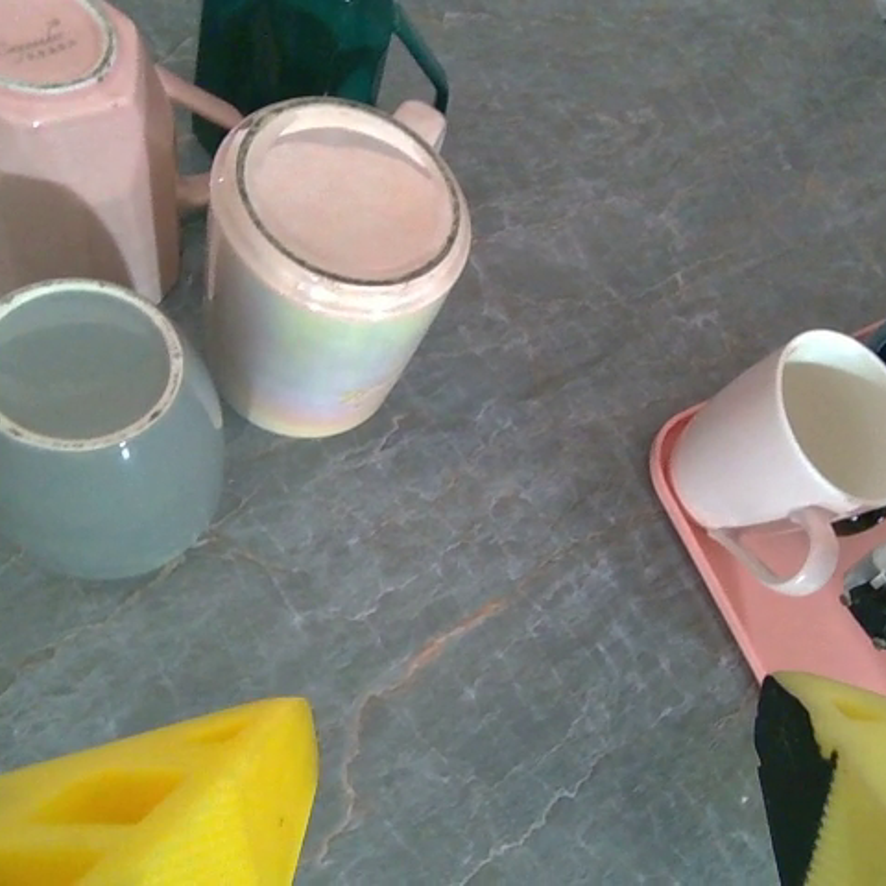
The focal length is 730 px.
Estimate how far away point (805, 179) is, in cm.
54.3
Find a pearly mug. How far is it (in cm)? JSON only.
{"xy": [333, 259], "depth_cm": 22.3}
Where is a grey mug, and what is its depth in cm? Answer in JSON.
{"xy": [82, 425], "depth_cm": 19.1}
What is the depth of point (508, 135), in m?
0.43
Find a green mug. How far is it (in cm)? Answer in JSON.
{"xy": [296, 45], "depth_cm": 28.5}
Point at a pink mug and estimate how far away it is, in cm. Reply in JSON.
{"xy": [35, 150], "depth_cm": 21.3}
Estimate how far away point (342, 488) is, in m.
0.32
